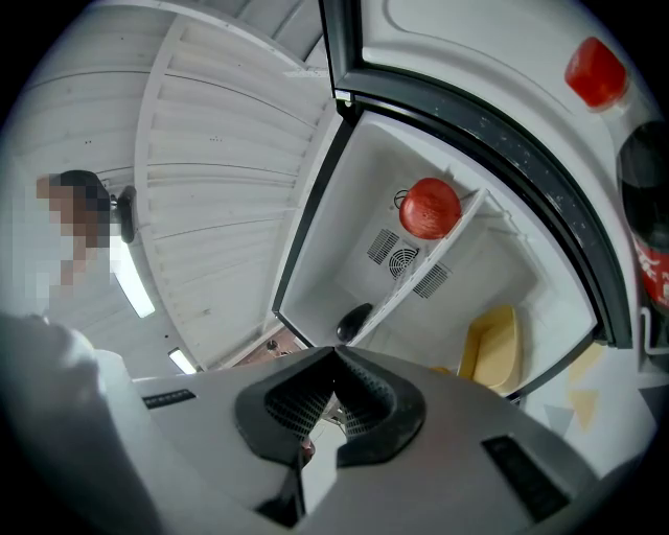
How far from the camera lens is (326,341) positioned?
0.31 metres

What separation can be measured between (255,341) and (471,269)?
4659 millimetres

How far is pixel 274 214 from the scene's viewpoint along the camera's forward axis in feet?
7.44

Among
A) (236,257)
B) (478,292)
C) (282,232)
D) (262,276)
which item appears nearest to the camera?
(478,292)

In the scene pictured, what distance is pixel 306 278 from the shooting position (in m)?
0.31

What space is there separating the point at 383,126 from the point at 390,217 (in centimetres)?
22.6

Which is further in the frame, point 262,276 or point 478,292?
point 262,276

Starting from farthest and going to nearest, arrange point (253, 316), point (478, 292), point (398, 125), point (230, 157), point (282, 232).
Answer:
point (253, 316) → point (282, 232) → point (230, 157) → point (478, 292) → point (398, 125)

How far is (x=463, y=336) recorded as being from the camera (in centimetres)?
32.1

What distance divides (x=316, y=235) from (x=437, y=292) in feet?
1.03

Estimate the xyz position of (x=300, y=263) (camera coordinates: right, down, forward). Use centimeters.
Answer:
(-5.7, -0.6, 25.1)

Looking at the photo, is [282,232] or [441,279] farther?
[282,232]

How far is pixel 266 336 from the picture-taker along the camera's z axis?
3.91 meters

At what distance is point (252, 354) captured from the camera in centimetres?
357.7

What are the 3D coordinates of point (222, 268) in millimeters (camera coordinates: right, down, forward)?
(-1640, 4, 2001)

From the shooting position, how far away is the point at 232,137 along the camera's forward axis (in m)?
1.09

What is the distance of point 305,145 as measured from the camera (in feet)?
6.08

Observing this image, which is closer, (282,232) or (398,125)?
(398,125)

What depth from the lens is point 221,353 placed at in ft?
9.82

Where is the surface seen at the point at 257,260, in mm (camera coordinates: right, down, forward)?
(-1352, -123, 2580)

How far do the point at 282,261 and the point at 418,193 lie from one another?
284.4cm

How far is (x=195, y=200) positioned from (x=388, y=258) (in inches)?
72.54

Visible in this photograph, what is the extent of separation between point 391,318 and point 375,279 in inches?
4.68
